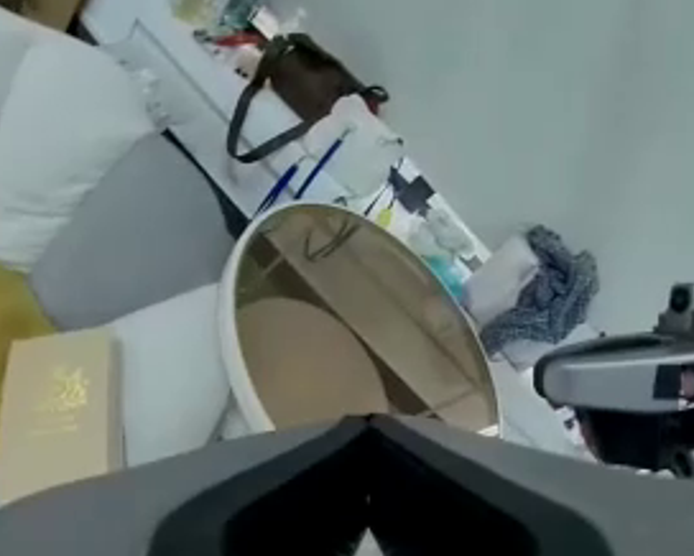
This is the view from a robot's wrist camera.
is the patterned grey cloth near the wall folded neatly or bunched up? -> It's bunched up in a loose heap.
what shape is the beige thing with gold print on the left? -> rectangular, boxy
Is pixel x=470, y=139 nearer to the camera than the book at x=54, y=411, or the other way round? -> book at x=54, y=411
Is it more than 970 mm from the camera to pixel x=90, y=294? -> no
Distance from pixel x=310, y=108 to the book at x=54, y=411, in millimetres? -> 970
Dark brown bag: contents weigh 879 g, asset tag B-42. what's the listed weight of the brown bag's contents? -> 879 g
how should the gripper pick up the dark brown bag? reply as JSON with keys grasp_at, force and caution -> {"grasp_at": "strap", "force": "moderate", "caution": "lift slowly so the strap doesn't snag nearby items"}
what depth is pixel x=182, y=322 at
(in millimetres) -> 560
